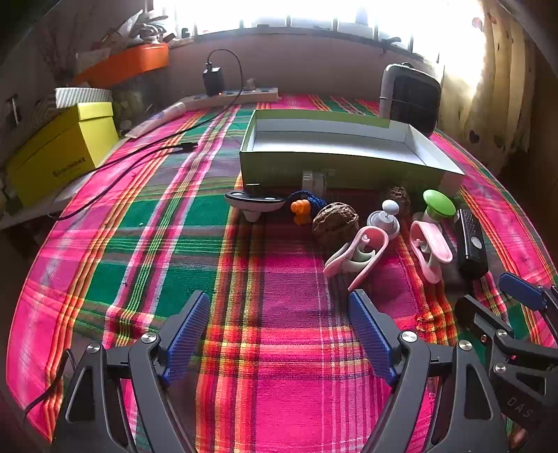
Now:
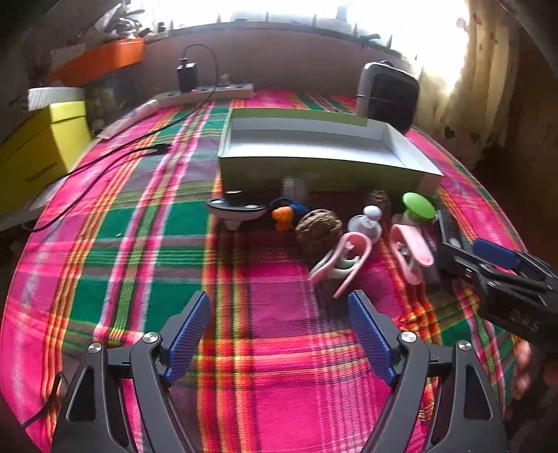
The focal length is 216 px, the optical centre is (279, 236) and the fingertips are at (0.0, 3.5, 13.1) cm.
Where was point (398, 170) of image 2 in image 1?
[418, 167]
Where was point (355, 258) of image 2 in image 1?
[371, 252]
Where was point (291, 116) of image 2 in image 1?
[314, 117]
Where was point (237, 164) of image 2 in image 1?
[257, 159]
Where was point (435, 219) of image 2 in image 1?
[457, 218]
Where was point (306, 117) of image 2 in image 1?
[329, 118]
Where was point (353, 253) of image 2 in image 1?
[369, 247]
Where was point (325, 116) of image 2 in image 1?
[348, 117]
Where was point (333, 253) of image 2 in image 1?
[349, 246]
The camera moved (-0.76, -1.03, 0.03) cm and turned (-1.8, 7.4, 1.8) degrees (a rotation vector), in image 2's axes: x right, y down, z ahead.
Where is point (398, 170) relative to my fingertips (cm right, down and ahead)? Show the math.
Same point in image 1: (418, 167)
Lens distortion: too large to triangulate
Depth by eye ≈ 17.9 cm
Right of the camera ≈ 11.6 cm
Down from the camera ≈ -6.5 cm
From the fingertips = (right, down, depth) - fingertips = (11.6, -6.5, 17.9) - (0.0, 3.5, 13.1) = (11.6, -10.0, 4.8) cm
Between the fingers? no
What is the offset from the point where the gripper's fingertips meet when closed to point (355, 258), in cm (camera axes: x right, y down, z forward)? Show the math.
Same point in image 1: (371, 252)
Lens distortion: small
Without the rotation = (371, 252) rotated by (1.8, -7.4, -1.8) degrees = (340, 242)
Shift in y = 242 - 258 = -16 px
Pixels from centre = 242 - 236 = 6 px
Depth = (focal length · move down - pixels from centre · move ahead) / shift = (216 · (-1.03) - 6 · 0.03) / (-16) = (-222.48 - 0.18) / (-16) = -222.66 / (-16) = 13.9 cm
Right of the camera ≈ 5.1 cm
Down from the camera ≈ 1.5 cm
From the fingertips = (right, down, depth) - fingertips = (5.1, 1.5, 13.9) - (0.0, 3.5, 13.1) = (5.1, -2.0, 0.8) cm
Between the fingers? no
